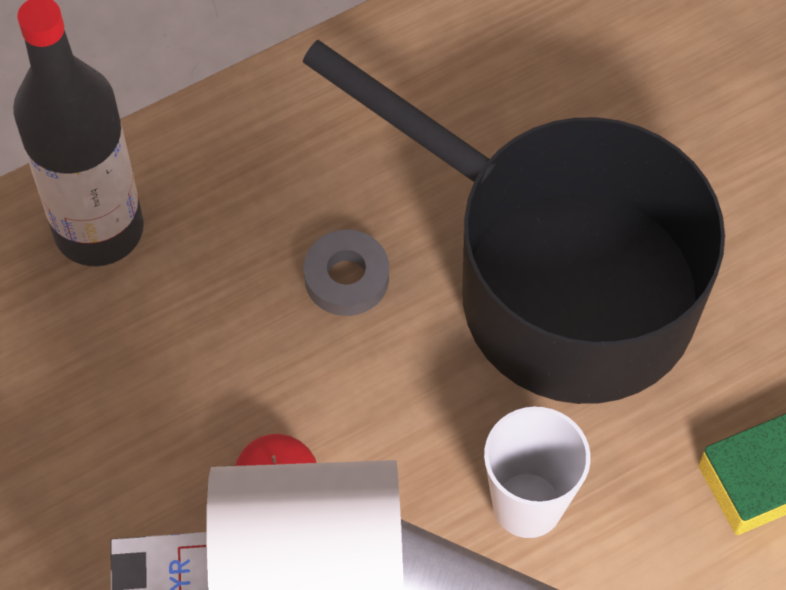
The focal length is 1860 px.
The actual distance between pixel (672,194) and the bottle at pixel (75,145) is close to 0.5 m.
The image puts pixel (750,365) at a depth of 1.5 m.
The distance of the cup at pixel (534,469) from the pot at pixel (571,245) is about 0.2 m.
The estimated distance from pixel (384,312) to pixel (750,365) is 0.3 m.
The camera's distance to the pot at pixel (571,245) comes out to 1.5 m.
